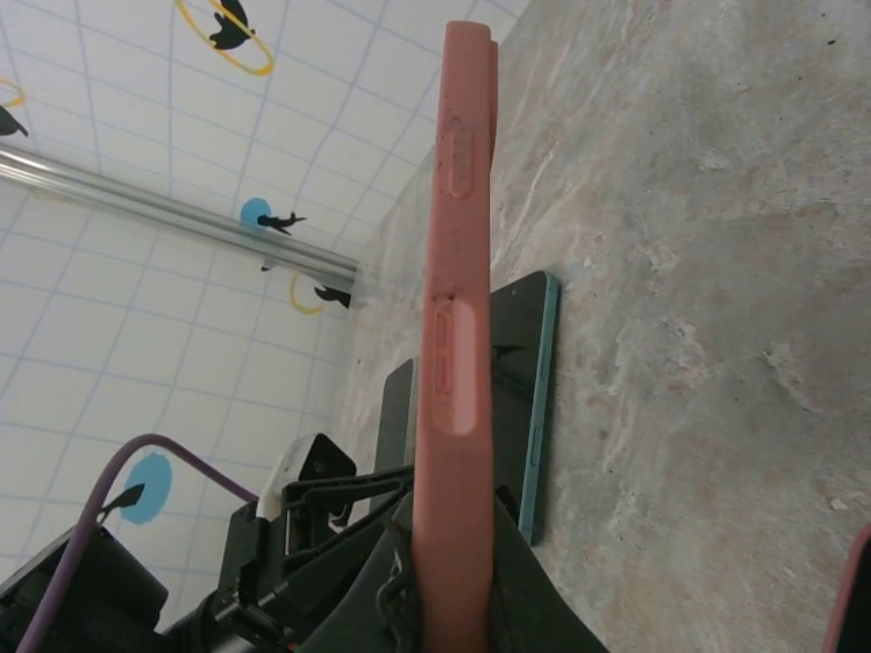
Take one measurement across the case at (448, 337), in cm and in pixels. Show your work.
Actual span ≈ 1.1 cm
Edge pixels: (421, 337), (491, 337)
Apparent span = 491 − 421 = 70 px
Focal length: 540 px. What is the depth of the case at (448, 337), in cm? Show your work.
Depth = focal length × actual span / apparent span = 540 × 1.1 / 70 = 8.5 cm
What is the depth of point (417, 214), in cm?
57.9
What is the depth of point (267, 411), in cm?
74.7
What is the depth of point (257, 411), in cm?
74.1
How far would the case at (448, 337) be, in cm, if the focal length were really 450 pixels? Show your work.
Depth = focal length × actual span / apparent span = 450 × 1.1 / 70 = 7.1 cm
